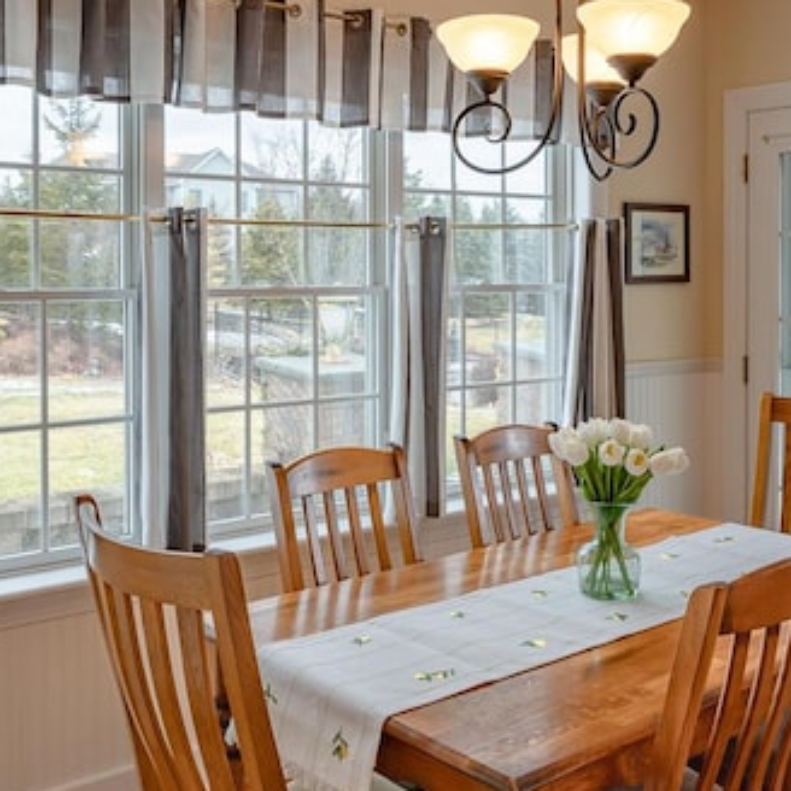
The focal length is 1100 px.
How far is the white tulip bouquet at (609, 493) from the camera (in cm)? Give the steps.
Edge pixels: (619, 418), (619, 601)
Physical span ≈ 36.9 cm
Apparent span = 601 - 418 = 183 px
Depth = focal length × physical span / apparent span = 1100 × 36.9 / 183 = 221.8 cm
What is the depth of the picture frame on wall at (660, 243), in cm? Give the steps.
Edge pixels: (655, 203), (655, 284)
Physical span ≈ 31.2 cm
Apparent span = 284 - 203 = 81 px
Depth = focal length × physical span / apparent span = 1100 × 31.2 / 81 = 423.7 cm
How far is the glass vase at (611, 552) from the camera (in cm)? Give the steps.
Edge pixels: (607, 503), (607, 601)
Physical span ≈ 20.2 cm
Apparent span = 601 - 503 = 98 px
Depth = focal length × physical span / apparent span = 1100 × 20.2 / 98 = 226.7 cm
